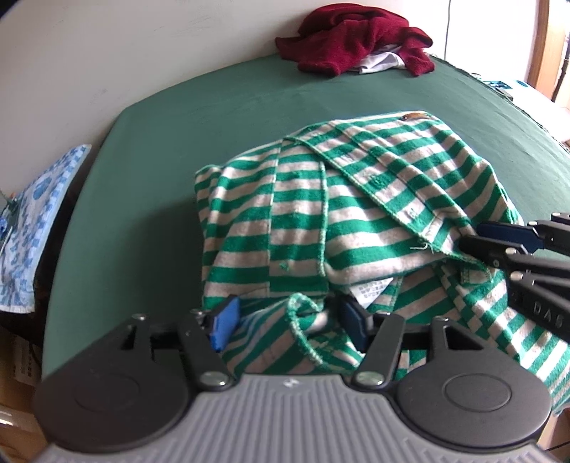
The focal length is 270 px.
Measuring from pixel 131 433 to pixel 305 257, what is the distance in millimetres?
128

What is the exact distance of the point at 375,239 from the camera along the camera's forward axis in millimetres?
156

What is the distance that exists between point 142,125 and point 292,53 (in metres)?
0.344

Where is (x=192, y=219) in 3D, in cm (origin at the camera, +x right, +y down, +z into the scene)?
(-9.6, -2.0, 25.2)

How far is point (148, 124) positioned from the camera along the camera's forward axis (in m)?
0.404

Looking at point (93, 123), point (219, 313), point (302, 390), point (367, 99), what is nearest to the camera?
point (302, 390)

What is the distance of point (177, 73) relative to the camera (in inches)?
19.26

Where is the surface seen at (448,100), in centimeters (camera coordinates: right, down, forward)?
(26.6, -22.9, 33.4)

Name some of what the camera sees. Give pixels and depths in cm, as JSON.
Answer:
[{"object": "green-and-grey striped shirt", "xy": [356, 213], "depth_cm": 16.4}, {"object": "white care label", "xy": [370, 290], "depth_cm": 15.0}, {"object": "green table", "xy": [177, 150], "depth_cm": 32.9}]

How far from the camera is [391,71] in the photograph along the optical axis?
40.5cm

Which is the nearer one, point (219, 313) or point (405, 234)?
point (219, 313)

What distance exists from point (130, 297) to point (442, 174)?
0.973ft

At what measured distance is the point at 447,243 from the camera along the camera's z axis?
0.160m

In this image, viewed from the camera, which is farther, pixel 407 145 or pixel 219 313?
pixel 407 145

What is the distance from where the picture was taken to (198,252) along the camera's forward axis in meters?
0.228

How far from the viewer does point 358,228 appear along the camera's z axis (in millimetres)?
157

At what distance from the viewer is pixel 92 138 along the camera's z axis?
0.512 metres

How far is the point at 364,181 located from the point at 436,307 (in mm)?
103
